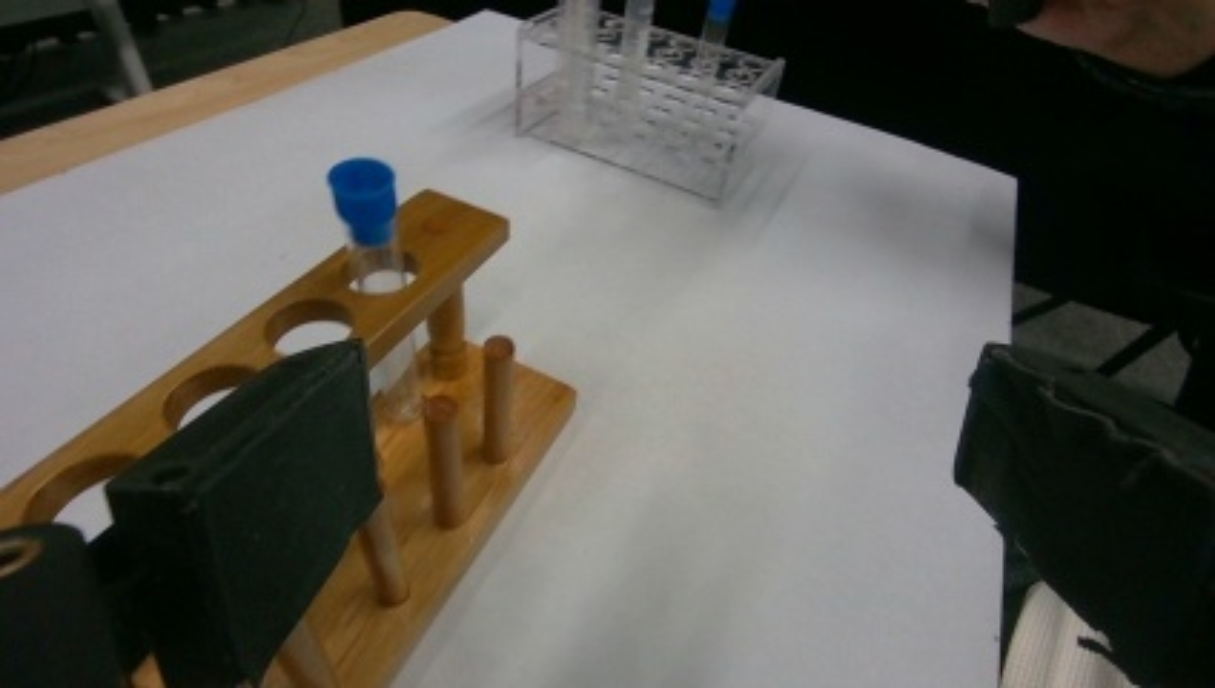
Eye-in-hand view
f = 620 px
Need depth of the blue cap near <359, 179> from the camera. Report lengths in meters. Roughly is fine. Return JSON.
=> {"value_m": 0.16}
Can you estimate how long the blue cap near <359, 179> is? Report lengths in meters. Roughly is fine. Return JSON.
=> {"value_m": 0.02}
